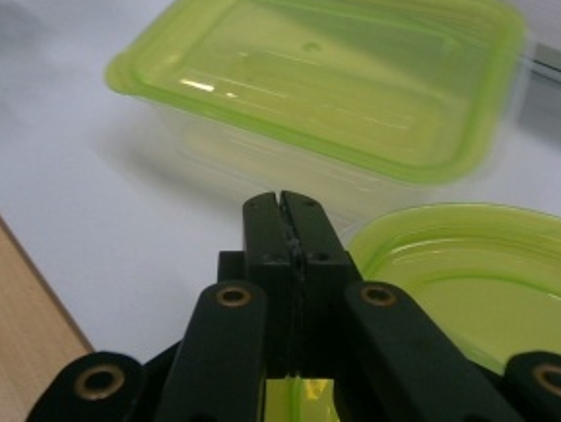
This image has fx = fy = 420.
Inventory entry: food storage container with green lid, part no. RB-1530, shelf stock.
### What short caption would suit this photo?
Gripper above green-lidded containers

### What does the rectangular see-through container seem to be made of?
Translucent plastic

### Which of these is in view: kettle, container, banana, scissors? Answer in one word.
Container

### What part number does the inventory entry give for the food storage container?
The part number given is RB-1530.

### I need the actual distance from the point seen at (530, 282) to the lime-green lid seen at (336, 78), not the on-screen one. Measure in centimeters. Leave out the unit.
13.7

